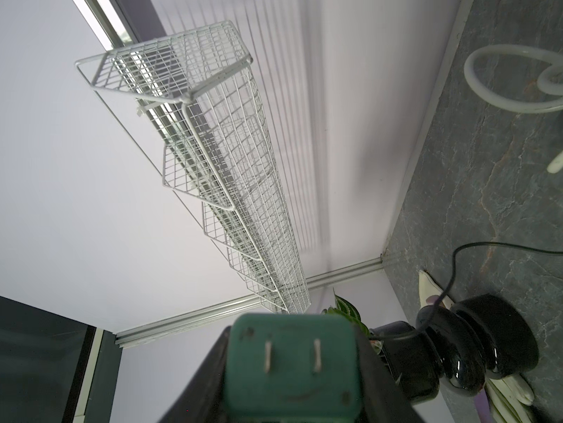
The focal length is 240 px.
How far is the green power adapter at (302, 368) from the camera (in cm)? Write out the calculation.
Real size ≈ 3.8 cm
Edge pixels: (225, 368), (358, 368)
Size in the image = 358 − 225 = 133 px
Depth = focal length × real size ÷ size in the image = 240 × 3.8 ÷ 133 = 6.9 cm
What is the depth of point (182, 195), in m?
0.412
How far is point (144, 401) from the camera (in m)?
0.716
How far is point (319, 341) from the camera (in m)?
0.071
